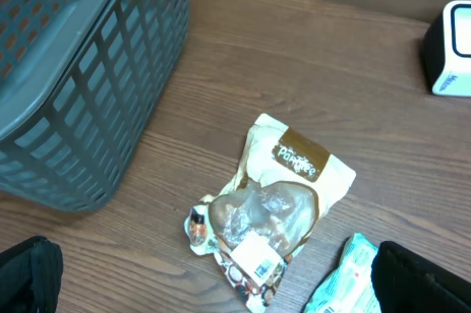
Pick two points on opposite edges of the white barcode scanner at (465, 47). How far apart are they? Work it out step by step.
Physical size ≈ 14.0 cm
Edge pixels: (465, 0), (465, 96)
Size in the image = 96 − 0 = 96 px
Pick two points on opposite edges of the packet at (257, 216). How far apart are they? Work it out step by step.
Physical size ≈ 20.8 cm
Edge pixels: (221, 270), (309, 140)
Size in the image = √((309 − 221)² + (270 − 140)²) = 157 px
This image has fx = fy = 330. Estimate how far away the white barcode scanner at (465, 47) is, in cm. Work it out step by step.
Distance = focal length × physical size / size in the image = 330 × 14.0 / 96 = 48.1 cm
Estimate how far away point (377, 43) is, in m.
0.570
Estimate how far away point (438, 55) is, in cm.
49.3
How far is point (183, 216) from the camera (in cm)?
43.2
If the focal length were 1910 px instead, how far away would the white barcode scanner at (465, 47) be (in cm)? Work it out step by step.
Distance = focal length × physical size / size in the image = 1910 × 14.0 / 96 = 278.5 cm
